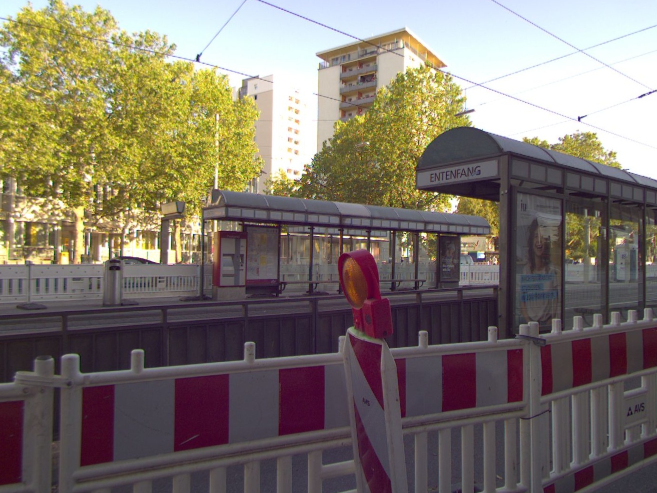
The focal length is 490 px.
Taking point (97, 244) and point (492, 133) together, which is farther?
point (97, 244)

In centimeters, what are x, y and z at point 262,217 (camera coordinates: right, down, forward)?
(-213, -89, 1586)

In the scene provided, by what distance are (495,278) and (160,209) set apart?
15880mm

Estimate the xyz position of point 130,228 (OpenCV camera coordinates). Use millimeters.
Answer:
(-18813, -1607, 46742)

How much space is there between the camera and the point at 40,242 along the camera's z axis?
39.2 m

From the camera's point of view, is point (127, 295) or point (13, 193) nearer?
point (127, 295)

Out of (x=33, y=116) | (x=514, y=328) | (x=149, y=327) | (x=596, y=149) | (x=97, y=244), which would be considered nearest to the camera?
(x=514, y=328)

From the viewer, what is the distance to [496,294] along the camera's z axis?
253 inches

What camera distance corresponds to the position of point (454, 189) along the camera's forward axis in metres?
8.37

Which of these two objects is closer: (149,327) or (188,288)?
(149,327)

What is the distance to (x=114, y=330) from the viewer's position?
360 inches

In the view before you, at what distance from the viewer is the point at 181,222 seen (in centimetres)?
5230

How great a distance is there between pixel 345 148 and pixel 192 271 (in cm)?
4068

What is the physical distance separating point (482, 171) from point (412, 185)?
1280mm

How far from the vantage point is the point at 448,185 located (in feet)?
27.1

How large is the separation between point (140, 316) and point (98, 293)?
2632 mm

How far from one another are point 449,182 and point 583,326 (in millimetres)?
4151

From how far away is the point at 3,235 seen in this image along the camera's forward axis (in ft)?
113

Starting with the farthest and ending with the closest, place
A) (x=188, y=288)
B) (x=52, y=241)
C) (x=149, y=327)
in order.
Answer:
(x=52, y=241) > (x=188, y=288) > (x=149, y=327)

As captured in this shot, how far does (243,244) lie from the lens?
1504cm

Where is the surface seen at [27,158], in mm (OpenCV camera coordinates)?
(-18248, -5114, 29727)

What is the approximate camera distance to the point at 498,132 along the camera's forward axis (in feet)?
22.9

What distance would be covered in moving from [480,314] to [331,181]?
1894 inches
